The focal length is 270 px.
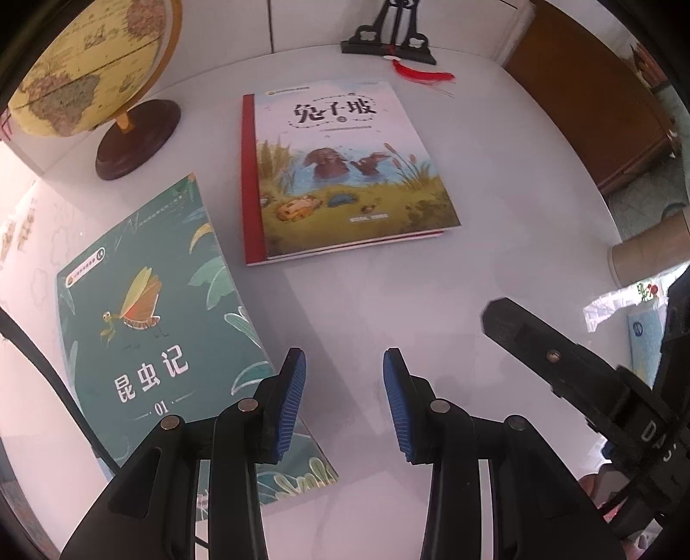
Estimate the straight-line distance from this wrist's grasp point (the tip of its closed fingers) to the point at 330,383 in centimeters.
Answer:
6.5

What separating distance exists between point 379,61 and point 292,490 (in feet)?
1.676

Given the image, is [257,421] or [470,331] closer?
[257,421]

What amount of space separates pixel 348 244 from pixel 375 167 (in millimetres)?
88

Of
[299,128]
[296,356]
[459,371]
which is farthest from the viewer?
[299,128]

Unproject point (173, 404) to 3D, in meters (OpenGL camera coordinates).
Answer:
(-0.099, -0.069, -0.121)

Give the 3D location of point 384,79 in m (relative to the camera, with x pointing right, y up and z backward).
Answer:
(0.060, 0.295, -0.287)

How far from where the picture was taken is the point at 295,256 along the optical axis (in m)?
0.206

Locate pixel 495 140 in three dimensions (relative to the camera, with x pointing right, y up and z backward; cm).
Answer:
(20.9, 20.2, -27.9)

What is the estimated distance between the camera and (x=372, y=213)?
214 millimetres

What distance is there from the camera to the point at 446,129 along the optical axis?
270 millimetres

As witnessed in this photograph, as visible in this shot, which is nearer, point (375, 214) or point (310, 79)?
point (375, 214)

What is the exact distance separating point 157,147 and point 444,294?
1.152 feet

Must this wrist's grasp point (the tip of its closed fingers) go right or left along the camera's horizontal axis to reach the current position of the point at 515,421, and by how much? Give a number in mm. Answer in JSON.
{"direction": "right", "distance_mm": 57}

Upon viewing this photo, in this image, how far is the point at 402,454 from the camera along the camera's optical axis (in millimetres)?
174

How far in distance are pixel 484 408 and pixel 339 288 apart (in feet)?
0.538

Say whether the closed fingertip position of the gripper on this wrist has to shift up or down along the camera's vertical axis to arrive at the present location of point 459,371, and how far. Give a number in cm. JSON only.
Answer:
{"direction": "down", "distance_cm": 3.5}

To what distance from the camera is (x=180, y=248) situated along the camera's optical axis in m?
0.146

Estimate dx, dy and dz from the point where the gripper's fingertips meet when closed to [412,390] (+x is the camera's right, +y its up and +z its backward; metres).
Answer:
(0.025, -0.003, 0.042)

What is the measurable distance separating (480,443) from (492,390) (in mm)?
161

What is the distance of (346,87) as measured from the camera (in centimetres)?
27.1

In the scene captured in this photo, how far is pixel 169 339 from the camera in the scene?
13.1 cm

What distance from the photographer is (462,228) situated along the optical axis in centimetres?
23.2

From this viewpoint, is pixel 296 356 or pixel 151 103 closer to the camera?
pixel 296 356

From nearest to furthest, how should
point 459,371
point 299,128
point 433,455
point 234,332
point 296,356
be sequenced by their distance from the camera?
1. point 433,455
2. point 296,356
3. point 234,332
4. point 459,371
5. point 299,128

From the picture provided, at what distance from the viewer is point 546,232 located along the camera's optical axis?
0.248 meters

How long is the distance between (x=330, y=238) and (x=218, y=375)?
5.08 inches
